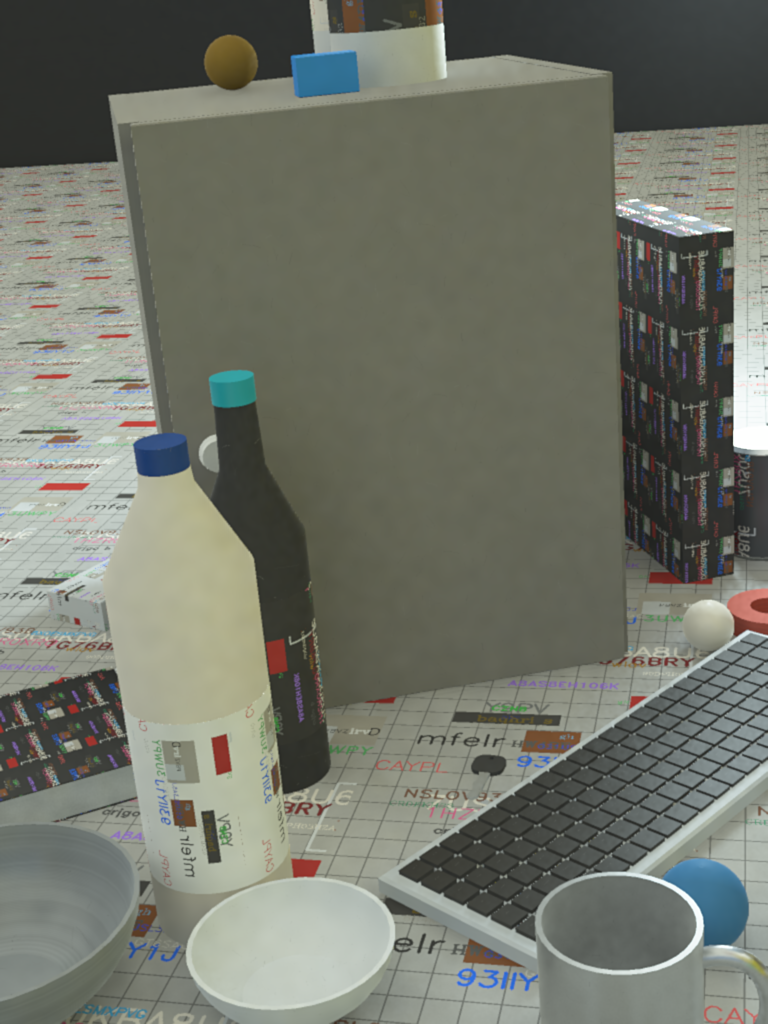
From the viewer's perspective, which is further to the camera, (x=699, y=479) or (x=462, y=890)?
(x=699, y=479)

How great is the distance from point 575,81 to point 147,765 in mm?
558

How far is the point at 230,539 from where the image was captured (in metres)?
0.839

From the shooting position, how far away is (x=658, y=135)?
4.293 metres

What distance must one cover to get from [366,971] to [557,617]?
0.406 metres

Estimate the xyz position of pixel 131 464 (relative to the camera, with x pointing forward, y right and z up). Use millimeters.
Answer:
(1800, -309, 58)

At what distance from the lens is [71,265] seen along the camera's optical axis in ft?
10.201

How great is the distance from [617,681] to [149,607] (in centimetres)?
48.4

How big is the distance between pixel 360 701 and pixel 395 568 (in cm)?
11.5

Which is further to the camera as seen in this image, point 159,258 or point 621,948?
point 159,258

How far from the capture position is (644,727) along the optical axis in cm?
106.6

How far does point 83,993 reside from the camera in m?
0.802

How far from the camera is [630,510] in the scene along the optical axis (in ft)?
4.690

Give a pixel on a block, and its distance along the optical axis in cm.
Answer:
[325,73], 107.4 cm

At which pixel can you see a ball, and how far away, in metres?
[708, 625], 1.184 metres

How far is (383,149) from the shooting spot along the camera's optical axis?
1.027 meters

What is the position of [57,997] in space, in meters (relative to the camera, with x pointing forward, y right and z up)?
(0.784, -0.174, -0.259)

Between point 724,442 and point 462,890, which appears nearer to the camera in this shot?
point 462,890

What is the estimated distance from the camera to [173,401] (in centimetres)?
105.8
